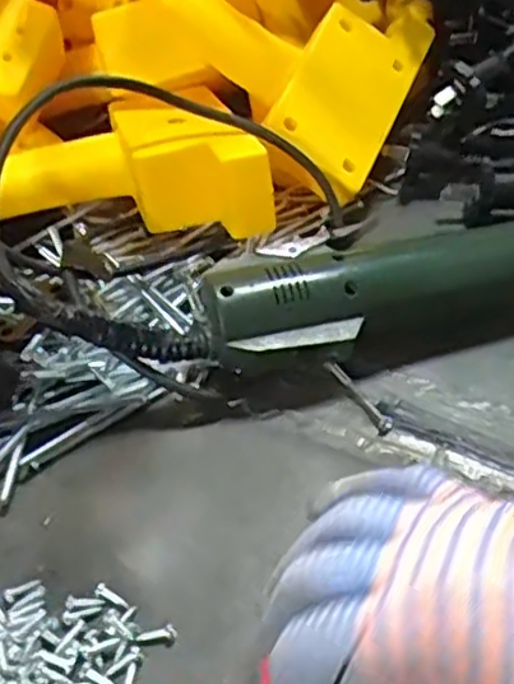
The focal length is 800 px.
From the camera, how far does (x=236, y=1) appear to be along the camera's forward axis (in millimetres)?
455

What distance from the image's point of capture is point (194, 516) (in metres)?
0.32

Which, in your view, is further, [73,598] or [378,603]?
[73,598]

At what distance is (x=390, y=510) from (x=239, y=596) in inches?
3.20

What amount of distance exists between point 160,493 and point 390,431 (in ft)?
0.33

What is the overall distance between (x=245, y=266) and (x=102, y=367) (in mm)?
78

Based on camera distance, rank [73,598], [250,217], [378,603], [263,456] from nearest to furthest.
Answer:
[378,603]
[73,598]
[263,456]
[250,217]

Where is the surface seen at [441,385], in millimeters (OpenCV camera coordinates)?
(84, 20, 357)

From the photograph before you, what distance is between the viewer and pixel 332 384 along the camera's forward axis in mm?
362

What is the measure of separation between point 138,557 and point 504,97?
33.6 centimetres

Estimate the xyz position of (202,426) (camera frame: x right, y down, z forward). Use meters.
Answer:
(-0.023, 0.037, 0.346)

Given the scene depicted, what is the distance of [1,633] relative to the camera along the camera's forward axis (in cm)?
28.3

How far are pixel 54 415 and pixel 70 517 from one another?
0.05m

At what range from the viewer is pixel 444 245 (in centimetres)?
35.7

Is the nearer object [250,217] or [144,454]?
[144,454]

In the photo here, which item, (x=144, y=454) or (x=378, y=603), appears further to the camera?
(x=144, y=454)

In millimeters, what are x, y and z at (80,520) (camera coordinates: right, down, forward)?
(-70, 71, 319)

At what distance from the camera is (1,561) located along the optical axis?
0.31m

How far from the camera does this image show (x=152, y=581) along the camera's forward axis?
29.9 cm

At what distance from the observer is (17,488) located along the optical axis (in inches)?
13.06

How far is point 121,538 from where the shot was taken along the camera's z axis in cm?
31.2

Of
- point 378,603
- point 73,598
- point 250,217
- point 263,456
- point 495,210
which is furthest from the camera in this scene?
point 495,210

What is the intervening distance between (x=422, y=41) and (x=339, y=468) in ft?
0.86
